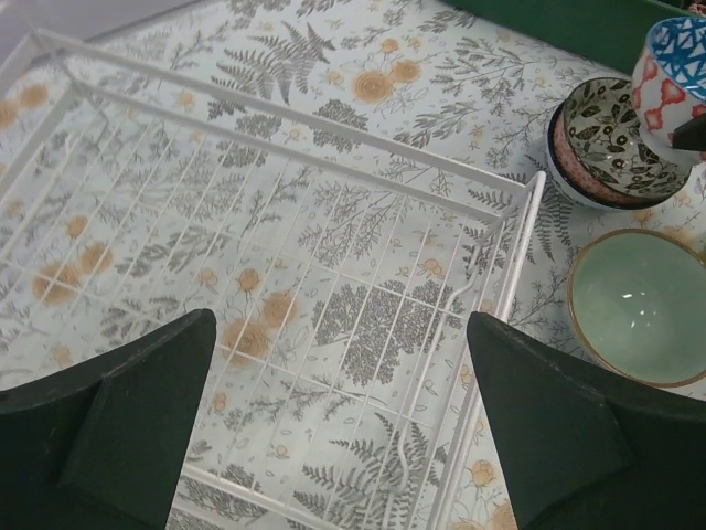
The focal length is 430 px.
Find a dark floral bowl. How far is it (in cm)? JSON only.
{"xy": [601, 124], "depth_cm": 39.7}
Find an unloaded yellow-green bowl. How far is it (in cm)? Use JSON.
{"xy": [635, 300], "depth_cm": 35.4}
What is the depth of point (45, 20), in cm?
44.8
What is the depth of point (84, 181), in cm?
41.5
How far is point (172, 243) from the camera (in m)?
0.396
